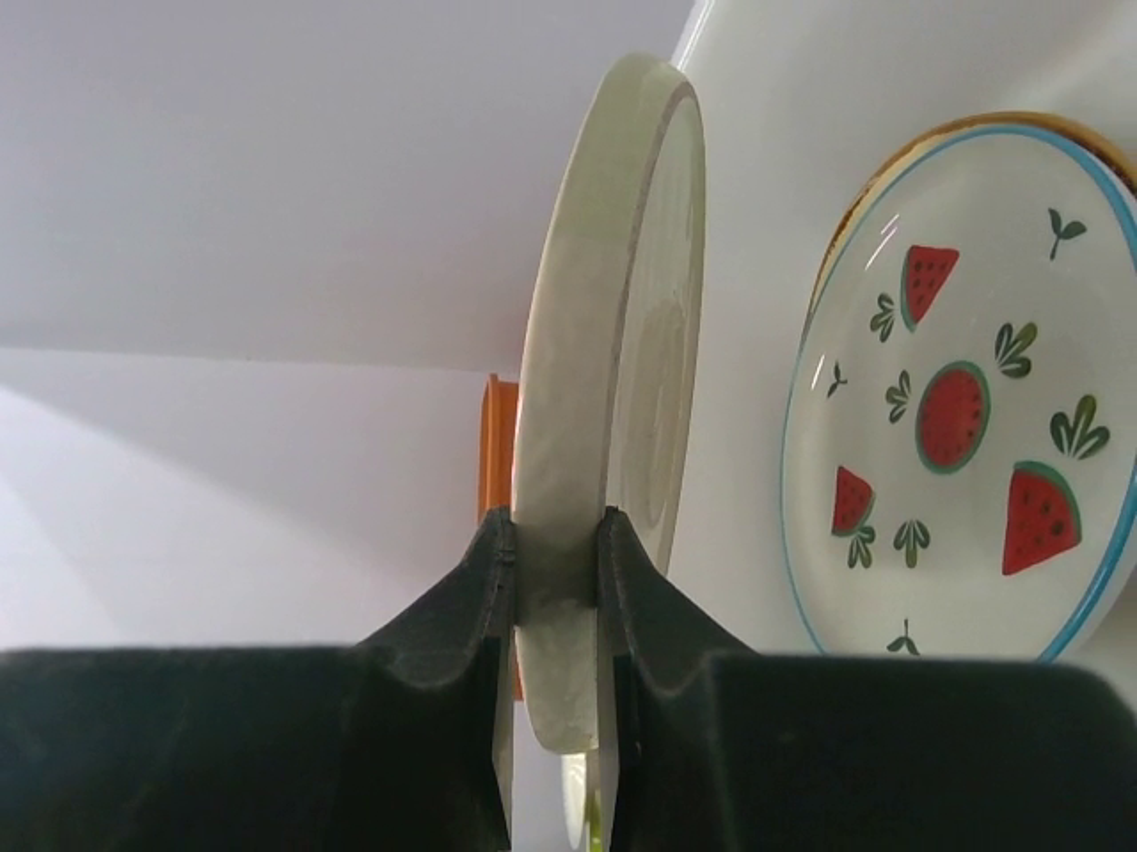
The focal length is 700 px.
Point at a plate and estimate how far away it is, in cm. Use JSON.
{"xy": [617, 297], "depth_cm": 12.3}
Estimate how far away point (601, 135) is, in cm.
13.3
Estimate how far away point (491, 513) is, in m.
0.140
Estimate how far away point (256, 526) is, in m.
0.986
